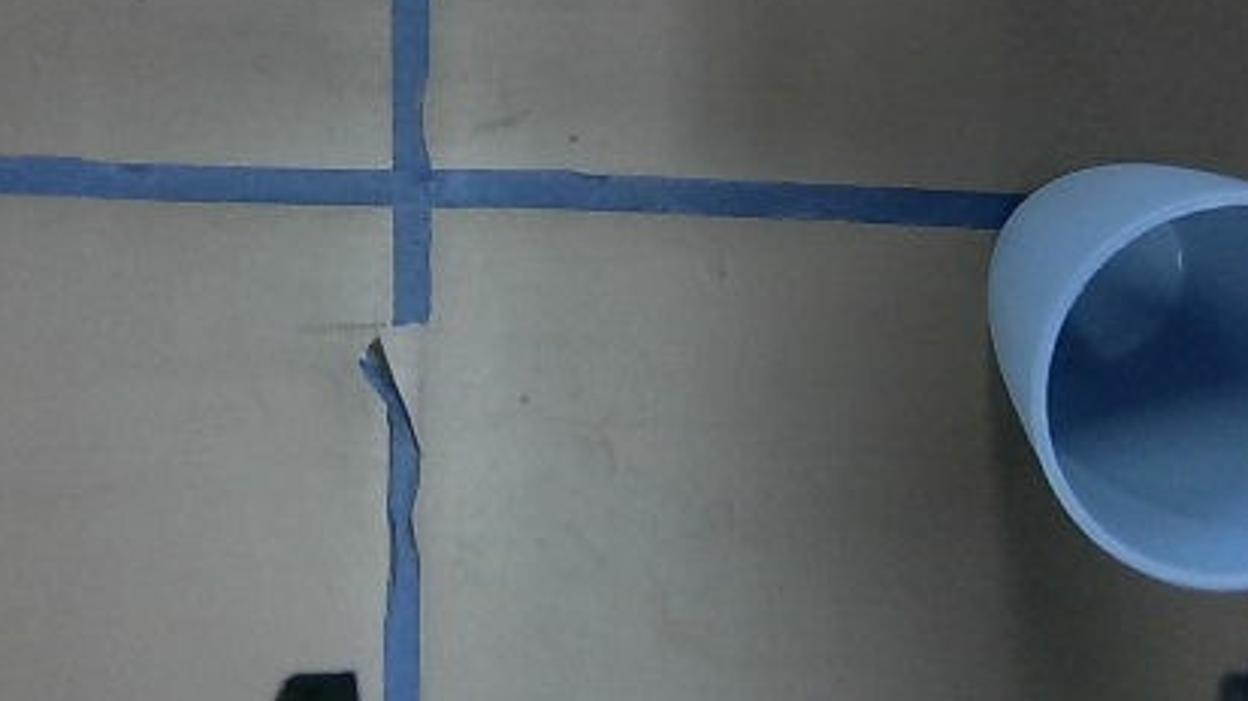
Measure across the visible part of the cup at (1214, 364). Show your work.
True size: about 8.2 cm
Opposite edges: (1214, 176), (1214, 587)
Apparent size = 587 - 176 = 411 px
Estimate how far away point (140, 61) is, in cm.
37.2
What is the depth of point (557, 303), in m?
0.380
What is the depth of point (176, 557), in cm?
39.3
